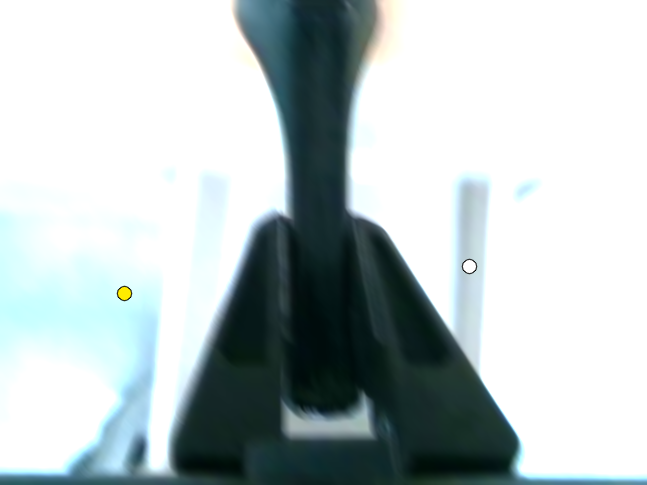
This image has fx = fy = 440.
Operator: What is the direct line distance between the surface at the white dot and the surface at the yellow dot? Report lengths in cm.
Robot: About 88.0cm
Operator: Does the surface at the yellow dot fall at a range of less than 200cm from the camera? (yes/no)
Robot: Yes
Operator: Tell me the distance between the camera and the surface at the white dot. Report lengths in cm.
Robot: About 56.4cm
